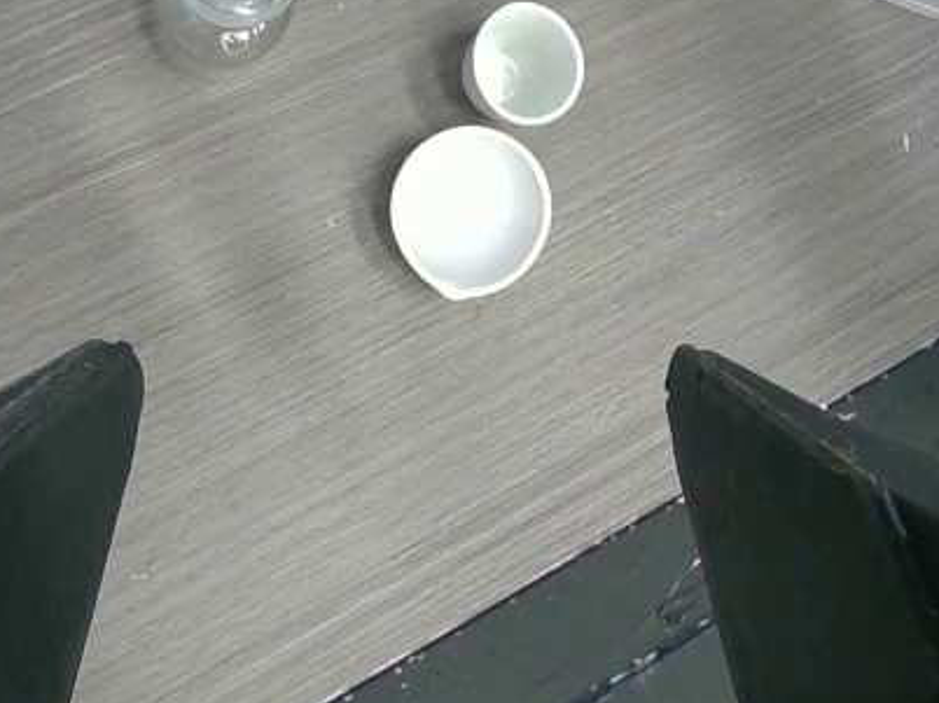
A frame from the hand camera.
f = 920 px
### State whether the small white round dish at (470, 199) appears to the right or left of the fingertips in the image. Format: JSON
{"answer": "right"}

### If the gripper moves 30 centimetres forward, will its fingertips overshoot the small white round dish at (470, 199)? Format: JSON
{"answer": true}

